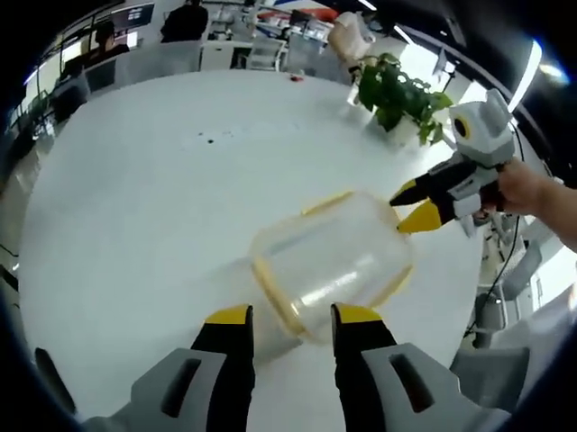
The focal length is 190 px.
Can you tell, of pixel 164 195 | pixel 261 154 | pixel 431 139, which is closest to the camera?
pixel 164 195

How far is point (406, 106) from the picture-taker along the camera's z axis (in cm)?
42.5

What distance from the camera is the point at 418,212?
165mm

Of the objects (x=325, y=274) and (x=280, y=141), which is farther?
(x=280, y=141)

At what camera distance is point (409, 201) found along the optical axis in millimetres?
218

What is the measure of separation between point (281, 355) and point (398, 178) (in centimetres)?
45.4

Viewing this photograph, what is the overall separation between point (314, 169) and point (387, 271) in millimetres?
211

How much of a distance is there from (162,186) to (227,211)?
0.108 m

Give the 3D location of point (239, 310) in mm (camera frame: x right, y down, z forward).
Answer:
(-31, 53, 96)

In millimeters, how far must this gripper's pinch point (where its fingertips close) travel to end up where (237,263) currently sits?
97

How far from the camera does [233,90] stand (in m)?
0.480

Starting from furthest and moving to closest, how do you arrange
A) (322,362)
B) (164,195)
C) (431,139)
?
(431,139)
(164,195)
(322,362)

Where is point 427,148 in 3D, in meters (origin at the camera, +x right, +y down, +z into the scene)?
(0.685, -0.345, 0.757)

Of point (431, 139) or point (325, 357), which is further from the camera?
point (431, 139)

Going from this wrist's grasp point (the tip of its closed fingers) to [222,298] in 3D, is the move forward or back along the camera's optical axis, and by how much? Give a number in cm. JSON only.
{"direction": "forward", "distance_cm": 5.0}

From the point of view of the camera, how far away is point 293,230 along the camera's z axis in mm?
247

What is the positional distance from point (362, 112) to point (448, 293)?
2.436 ft

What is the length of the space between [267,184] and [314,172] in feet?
0.313

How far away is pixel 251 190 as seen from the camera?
26.6 centimetres

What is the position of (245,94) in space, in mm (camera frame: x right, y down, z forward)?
(-142, -361, 474)

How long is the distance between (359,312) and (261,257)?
0.469 ft

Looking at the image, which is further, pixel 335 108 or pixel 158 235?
pixel 335 108

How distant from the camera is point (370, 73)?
1.425 feet

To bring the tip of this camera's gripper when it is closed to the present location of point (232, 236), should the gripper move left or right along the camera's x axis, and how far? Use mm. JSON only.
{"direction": "left", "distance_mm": 70}

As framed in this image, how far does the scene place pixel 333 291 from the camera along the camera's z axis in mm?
212

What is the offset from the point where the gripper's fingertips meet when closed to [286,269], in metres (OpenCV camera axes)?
(-0.006, 0.010, 0.089)

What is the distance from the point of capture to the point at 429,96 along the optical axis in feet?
1.326
